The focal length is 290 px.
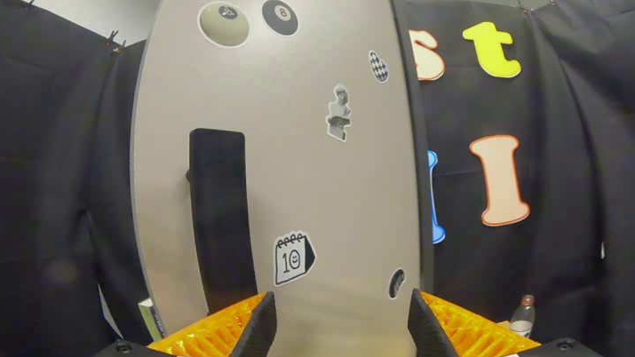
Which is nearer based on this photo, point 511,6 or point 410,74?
point 410,74

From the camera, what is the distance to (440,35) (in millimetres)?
865

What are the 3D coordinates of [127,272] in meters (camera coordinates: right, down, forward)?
(-0.702, 0.380, 0.842)

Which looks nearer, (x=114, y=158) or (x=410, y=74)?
(x=410, y=74)

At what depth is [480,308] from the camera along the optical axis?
0.75 meters

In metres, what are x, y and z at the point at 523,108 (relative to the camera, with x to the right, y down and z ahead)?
(0.681, -0.275, 0.772)

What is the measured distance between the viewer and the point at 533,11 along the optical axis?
0.76 meters

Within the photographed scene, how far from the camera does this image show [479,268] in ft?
2.51

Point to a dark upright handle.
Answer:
(221, 206)

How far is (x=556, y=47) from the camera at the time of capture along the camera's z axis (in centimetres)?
69.4

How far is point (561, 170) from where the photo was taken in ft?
2.26

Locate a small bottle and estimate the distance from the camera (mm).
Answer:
(522, 314), 508 mm

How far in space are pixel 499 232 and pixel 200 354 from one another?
3.006 feet

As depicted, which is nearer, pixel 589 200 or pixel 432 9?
pixel 589 200

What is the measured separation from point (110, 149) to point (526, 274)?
1.57m

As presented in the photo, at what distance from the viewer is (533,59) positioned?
0.77m

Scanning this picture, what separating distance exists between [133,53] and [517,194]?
1630 mm

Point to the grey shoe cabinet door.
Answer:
[304, 162]

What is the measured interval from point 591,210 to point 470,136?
50.6 cm

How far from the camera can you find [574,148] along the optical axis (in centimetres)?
66.3
